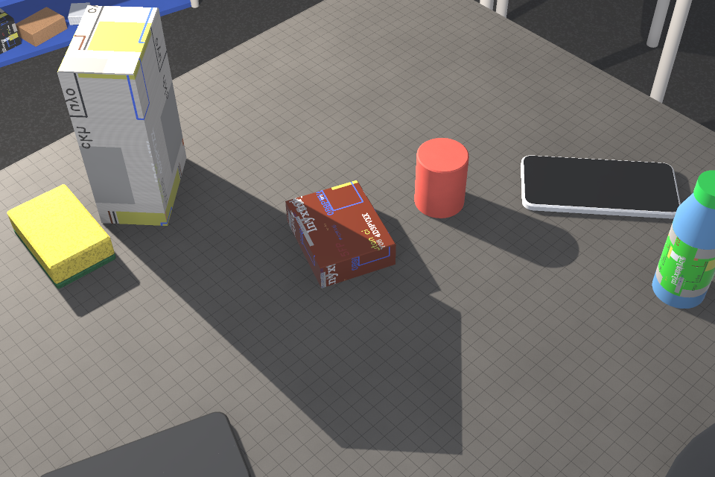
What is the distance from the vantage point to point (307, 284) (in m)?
0.825

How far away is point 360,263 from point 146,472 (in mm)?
249

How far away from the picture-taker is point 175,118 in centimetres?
88.4

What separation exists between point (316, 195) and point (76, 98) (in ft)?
0.733

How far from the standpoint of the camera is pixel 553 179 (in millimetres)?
900

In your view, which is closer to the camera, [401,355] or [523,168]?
[401,355]

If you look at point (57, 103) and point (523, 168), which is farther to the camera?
point (57, 103)

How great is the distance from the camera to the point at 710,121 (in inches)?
85.24

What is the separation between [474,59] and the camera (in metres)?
1.040

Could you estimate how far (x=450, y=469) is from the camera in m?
0.703

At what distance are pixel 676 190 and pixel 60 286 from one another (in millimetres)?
565

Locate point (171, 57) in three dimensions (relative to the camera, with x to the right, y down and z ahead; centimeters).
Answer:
(-45.7, -44.6, 234.2)

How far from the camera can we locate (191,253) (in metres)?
0.851

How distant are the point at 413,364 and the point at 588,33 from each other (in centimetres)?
182.2

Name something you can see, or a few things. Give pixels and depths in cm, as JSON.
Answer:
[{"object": "box", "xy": [125, 113], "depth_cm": 77.6}]

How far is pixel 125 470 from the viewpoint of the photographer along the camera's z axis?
695 mm

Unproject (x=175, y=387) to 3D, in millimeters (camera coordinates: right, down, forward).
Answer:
(-144, 118, 754)

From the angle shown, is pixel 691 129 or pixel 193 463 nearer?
pixel 193 463
